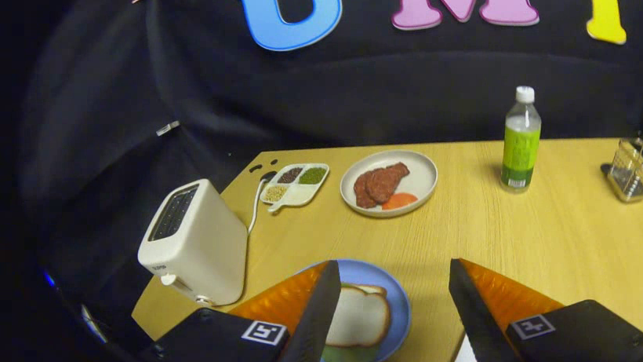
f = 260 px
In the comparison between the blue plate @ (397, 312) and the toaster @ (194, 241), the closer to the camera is the blue plate.
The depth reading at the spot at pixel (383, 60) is 21.8 inches.
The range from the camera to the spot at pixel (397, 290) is 12.1 inches.
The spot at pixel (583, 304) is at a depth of 1.8 inches.
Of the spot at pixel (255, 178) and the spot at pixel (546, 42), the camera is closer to the spot at pixel (546, 42).
